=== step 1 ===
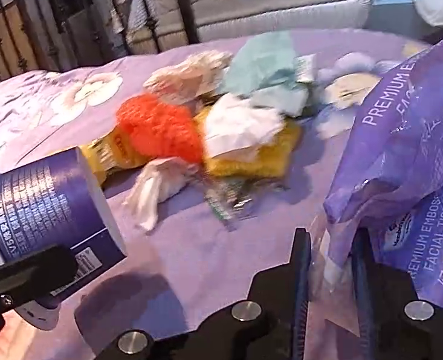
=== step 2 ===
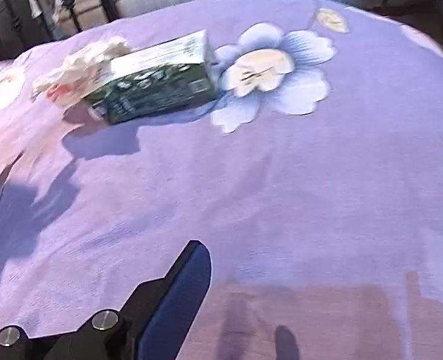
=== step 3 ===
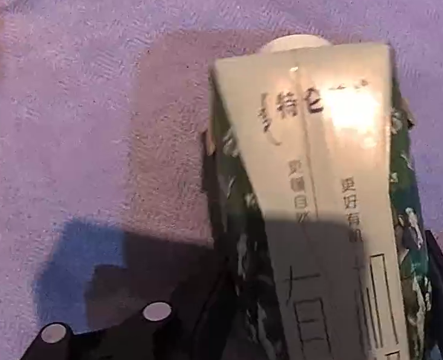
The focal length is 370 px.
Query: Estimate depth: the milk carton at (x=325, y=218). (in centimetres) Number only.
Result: 7.6
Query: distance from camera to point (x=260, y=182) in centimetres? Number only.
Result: 8.0
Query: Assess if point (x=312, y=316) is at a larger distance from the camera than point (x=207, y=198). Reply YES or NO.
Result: NO
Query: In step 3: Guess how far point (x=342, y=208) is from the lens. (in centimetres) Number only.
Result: 7.5
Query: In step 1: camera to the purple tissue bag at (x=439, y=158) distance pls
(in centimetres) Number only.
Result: 12.2
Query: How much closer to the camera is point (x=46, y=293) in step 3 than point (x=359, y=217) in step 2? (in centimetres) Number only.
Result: 6.9
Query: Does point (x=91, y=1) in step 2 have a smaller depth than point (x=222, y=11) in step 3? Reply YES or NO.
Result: NO
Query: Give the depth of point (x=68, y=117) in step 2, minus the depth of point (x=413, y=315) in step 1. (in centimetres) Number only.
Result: 31.6
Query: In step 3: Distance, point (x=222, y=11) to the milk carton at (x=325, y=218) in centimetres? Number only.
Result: 10.4
